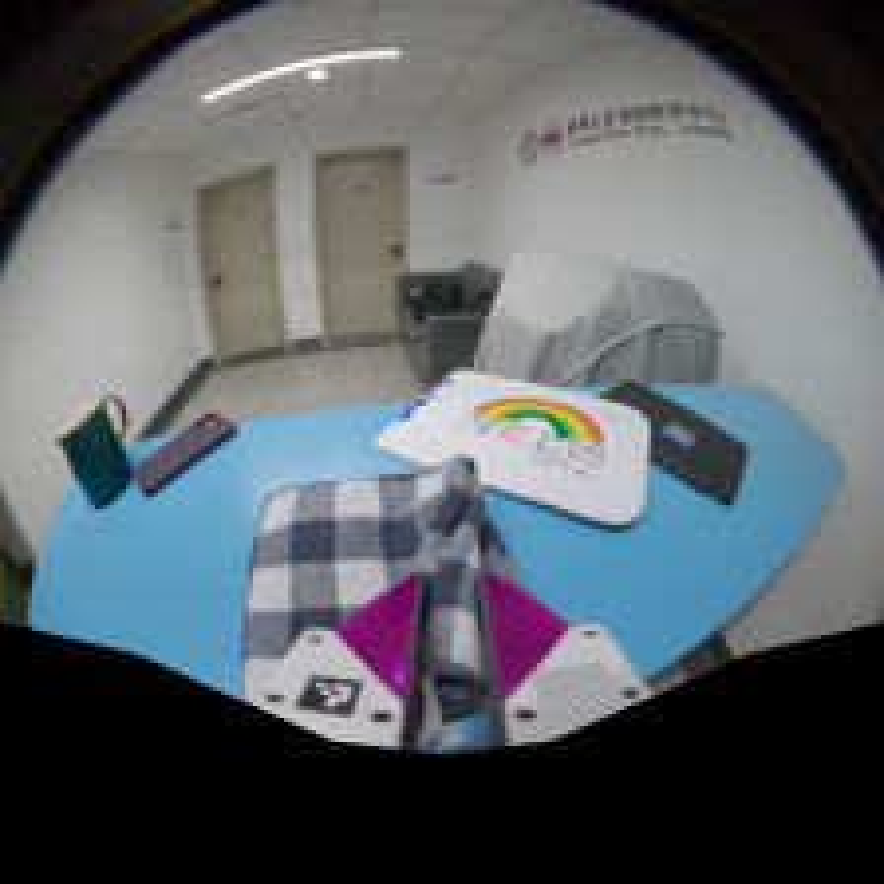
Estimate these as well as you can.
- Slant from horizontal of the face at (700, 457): 1 degree
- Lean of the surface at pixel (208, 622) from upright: 90 degrees
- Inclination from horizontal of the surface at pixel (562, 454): 4 degrees
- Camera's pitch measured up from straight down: 55 degrees
